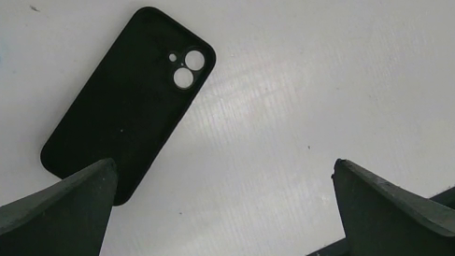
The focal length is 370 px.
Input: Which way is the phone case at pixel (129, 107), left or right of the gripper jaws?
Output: left
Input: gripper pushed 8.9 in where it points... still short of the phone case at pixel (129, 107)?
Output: no
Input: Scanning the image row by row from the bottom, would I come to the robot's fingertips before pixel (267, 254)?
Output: no
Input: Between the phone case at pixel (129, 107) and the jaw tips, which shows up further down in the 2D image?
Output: the jaw tips
